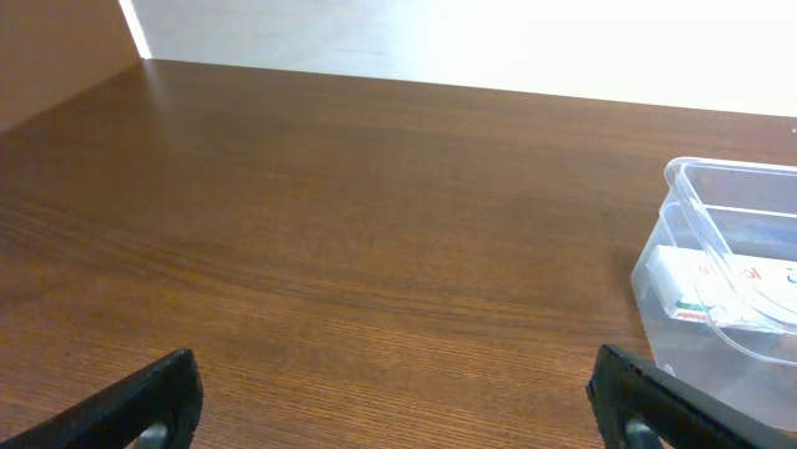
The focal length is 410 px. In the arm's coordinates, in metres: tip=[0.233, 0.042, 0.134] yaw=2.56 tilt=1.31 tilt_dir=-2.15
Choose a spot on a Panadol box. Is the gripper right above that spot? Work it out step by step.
Panadol box: pixel (716, 281)
Going straight down, the gripper lands: below the picture
Error right in the picture ~ 0.154 m
Error up in the picture ~ 0.079 m
Picture right, in the arm's axes = (cos(yaw), sin(yaw)) = (cos(2.56), sin(2.56)) = (-0.836, 0.549)
Picture up, in the arm's axes = (-sin(yaw), cos(yaw)) = (-0.549, -0.836)
Move = error right * picture right + error up * picture up = 0.154 * (-0.836, 0.549) + 0.079 * (-0.549, -0.836) = (-0.172, 0.019) m
New position = tip + move = (0.233, 0.042) + (-0.172, 0.019) = (0.061, 0.061) m
Length of the move = sqrt((-0.172)**2 + 0.019**2) = 0.173 m
Lined up (within 0.02 m)? 0.173 >= 0.02, so no
